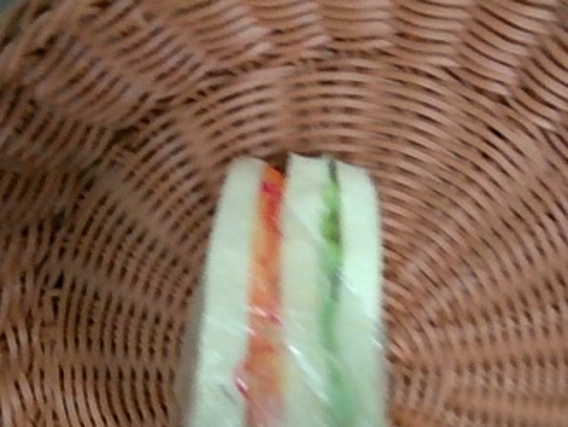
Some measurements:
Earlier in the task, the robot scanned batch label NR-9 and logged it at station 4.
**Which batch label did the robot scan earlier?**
The robot scanned batch label NR-9.

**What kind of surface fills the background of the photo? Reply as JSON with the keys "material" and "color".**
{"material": "woven wicker", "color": "brown"}

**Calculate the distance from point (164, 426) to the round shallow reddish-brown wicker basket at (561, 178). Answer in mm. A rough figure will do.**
About 168 millimetres.

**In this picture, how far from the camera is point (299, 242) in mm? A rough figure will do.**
About 196 millimetres.

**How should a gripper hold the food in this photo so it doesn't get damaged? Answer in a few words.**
Gently, without squashing it

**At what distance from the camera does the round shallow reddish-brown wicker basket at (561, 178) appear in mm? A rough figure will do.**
About 231 millimetres.

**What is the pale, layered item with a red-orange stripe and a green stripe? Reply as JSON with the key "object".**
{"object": "sandwich"}

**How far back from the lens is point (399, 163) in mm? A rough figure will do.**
About 231 millimetres.

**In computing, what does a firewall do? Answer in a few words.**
Filters network traffic

